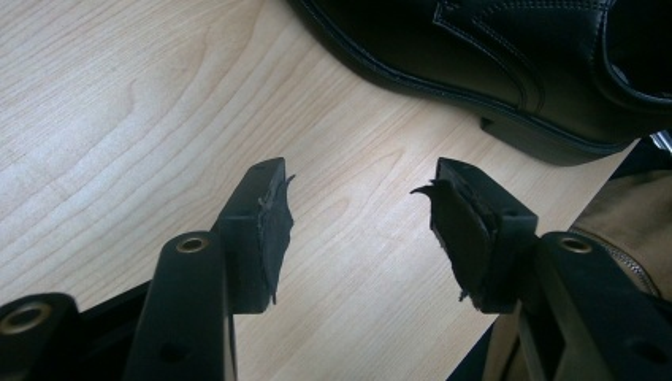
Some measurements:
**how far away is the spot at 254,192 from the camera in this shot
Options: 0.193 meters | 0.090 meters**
0.090 meters

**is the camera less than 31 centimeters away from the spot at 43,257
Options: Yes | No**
Yes

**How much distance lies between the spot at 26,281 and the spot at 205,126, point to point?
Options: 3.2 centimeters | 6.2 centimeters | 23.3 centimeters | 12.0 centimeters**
12.0 centimeters

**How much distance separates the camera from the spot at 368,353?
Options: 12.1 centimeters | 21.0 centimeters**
21.0 centimeters

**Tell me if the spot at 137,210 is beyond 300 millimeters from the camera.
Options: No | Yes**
No

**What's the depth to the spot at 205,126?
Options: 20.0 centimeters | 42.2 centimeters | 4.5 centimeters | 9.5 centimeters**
20.0 centimeters

